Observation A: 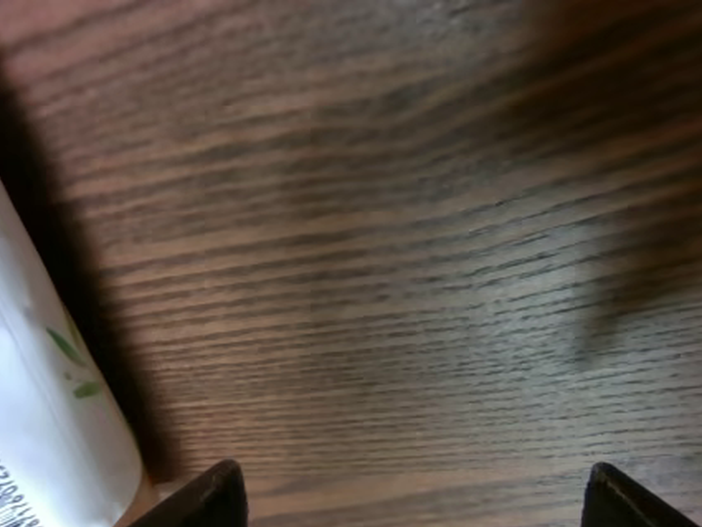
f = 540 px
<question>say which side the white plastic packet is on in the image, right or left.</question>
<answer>Left</answer>
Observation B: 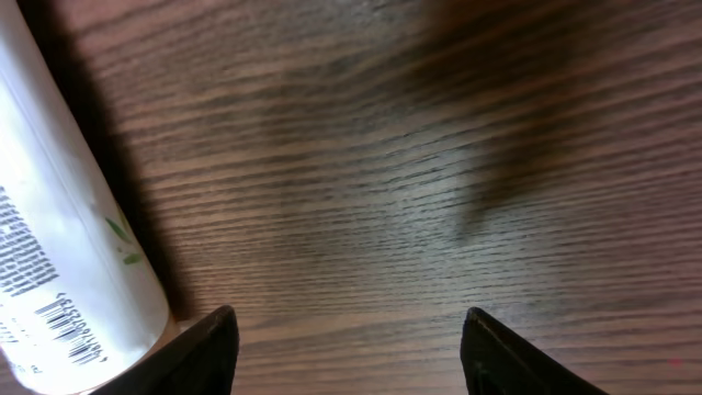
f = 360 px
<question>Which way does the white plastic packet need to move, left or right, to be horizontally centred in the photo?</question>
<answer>Right</answer>
